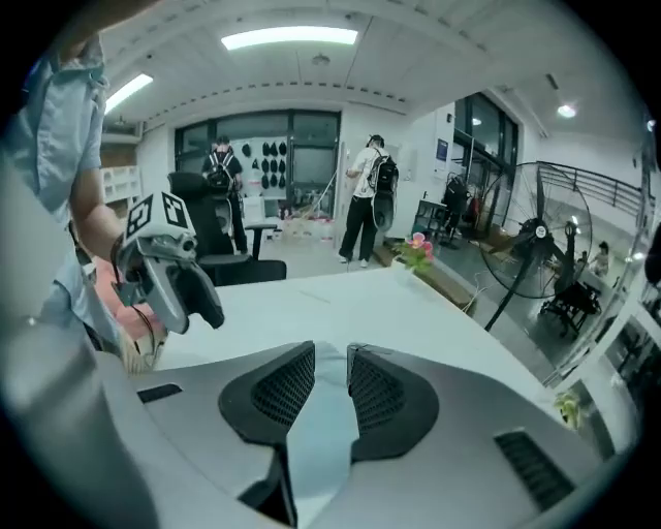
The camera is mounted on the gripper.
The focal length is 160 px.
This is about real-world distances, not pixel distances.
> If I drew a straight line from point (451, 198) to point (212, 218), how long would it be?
408.2 cm
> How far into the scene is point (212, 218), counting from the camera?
89.8 cm
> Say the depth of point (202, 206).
80.5 cm
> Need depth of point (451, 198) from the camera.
274.2 cm
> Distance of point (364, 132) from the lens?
222.3 cm
